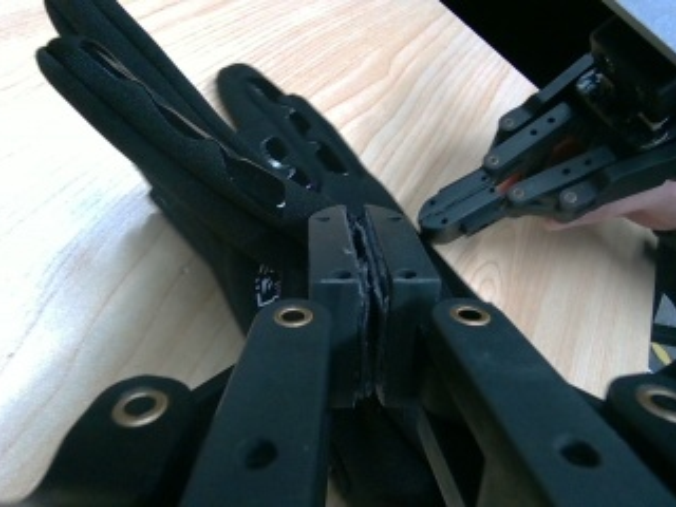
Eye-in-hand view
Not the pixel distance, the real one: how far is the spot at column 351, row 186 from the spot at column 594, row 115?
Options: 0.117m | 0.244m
0.117m
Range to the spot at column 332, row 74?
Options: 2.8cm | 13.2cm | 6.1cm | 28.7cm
28.7cm
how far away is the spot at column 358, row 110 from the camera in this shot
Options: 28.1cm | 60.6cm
28.1cm
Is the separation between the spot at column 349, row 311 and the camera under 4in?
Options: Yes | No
Yes
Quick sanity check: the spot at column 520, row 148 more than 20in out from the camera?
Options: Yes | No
No
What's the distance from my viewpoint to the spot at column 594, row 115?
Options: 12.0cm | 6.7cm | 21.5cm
21.5cm
